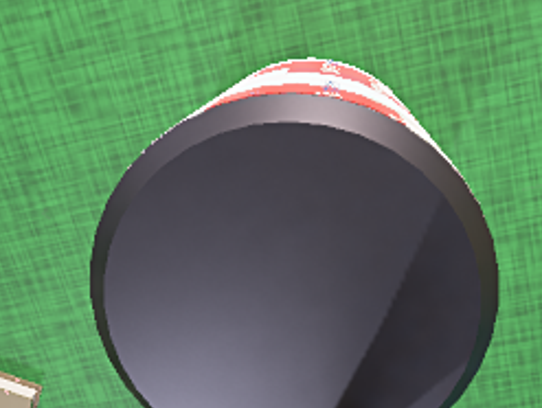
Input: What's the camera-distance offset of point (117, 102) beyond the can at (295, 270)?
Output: 4.2 inches
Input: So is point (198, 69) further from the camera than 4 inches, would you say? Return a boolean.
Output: true
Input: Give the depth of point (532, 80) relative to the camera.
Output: 8.1 inches
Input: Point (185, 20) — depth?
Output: 8.3 inches
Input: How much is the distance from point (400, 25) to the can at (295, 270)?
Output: 4.7 inches
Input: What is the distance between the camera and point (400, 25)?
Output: 8.1 inches
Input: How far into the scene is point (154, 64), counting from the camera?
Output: 8.5 inches
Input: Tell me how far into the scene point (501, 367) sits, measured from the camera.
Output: 9.1 inches
